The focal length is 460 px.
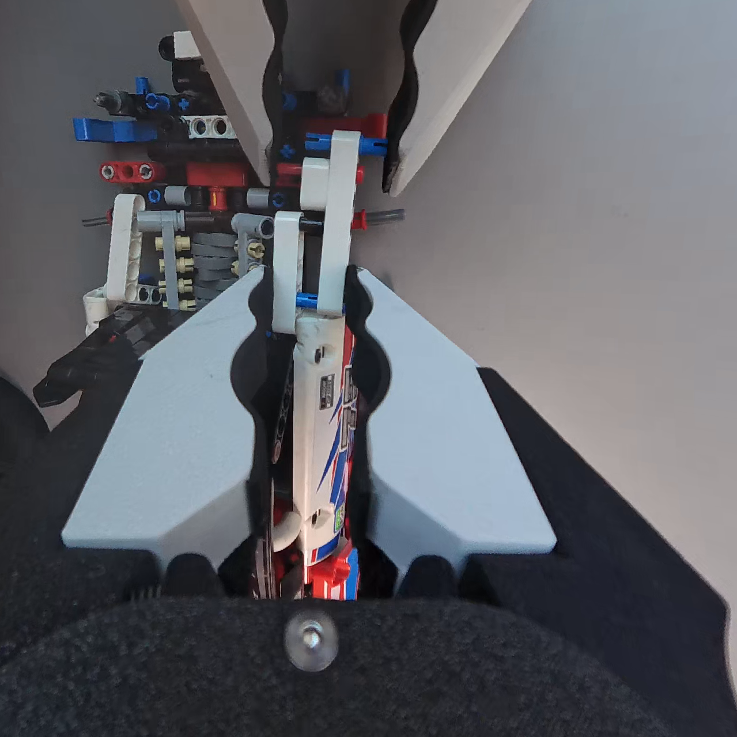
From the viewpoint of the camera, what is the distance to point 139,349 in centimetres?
13.0

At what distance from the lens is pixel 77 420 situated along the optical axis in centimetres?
7.7

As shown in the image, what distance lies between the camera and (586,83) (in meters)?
0.150

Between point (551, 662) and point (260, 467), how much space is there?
43mm

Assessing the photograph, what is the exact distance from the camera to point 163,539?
0.063 metres

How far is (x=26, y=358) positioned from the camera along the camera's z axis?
0.225 meters

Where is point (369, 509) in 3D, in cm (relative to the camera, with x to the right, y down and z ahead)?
(-0.1, 2.2, 8.0)

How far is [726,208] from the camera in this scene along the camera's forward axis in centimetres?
16.0

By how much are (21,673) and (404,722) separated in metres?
0.038

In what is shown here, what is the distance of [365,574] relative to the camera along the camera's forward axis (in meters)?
0.224

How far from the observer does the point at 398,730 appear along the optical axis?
0.049 meters

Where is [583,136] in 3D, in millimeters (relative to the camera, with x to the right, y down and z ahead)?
(69, -79, 156)

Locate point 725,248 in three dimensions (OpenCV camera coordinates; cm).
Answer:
(11.4, -4.2, 16.5)

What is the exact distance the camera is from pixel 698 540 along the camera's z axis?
209 millimetres
